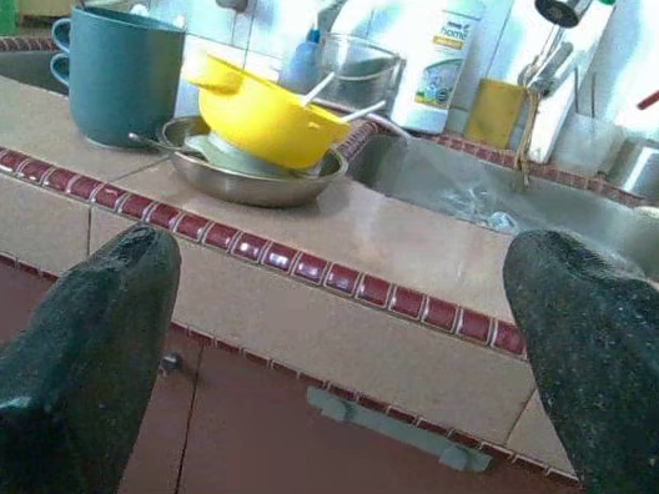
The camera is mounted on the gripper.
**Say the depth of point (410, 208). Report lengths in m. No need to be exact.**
approx. 0.43 meters

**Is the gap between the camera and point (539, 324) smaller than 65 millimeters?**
nope

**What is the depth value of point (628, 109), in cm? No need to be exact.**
approx. 71 centimeters

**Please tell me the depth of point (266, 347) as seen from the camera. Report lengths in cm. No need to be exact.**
approx. 33 centimeters

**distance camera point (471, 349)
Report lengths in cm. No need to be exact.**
approx. 29 centimeters

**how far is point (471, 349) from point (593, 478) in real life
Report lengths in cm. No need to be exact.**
approx. 22 centimeters

